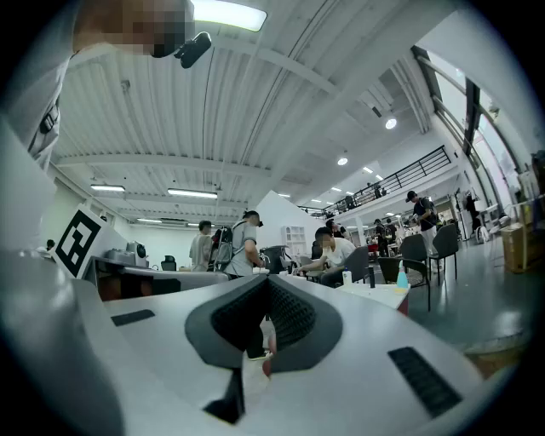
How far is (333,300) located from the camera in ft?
0.222

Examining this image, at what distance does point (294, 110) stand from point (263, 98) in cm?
43.2

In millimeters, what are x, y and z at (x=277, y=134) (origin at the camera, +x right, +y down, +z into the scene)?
(103, -1236, 1798)

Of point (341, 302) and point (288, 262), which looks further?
point (288, 262)

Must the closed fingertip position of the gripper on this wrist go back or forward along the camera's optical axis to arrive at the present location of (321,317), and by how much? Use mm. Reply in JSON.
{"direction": "back", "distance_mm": 50}

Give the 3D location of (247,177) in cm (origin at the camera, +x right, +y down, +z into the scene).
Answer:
(-53.7, -84.7, 289.2)

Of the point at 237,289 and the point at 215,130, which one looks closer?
the point at 237,289

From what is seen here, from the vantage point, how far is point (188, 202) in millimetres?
3405

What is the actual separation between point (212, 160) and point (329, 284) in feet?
8.831

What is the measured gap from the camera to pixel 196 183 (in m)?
2.892

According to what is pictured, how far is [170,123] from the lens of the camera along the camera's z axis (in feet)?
4.278

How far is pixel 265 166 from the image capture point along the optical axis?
100.25 inches

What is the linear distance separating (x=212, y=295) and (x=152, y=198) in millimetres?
4512

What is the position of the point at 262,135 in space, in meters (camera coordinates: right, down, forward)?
(-0.121, -1.215, 1.813)

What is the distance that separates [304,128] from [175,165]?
218.6cm

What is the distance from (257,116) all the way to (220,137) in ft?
2.165

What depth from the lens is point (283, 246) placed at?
10.903 feet

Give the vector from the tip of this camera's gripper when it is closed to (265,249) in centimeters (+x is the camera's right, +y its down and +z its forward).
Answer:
(-13.6, 91.6, 327.8)

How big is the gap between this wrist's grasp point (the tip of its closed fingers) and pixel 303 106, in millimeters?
1959

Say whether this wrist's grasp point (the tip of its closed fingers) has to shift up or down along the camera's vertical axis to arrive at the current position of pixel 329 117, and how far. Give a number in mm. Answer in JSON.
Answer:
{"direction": "up", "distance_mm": 1239}

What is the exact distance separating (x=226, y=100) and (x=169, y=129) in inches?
38.48

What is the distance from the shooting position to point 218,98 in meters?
1.158

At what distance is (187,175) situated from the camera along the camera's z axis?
255.6cm

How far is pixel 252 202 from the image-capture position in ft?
12.732

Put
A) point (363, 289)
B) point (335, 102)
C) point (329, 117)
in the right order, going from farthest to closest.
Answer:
point (329, 117), point (335, 102), point (363, 289)

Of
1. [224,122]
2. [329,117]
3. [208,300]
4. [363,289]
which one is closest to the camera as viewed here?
[208,300]

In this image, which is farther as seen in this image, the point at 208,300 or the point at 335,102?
the point at 335,102
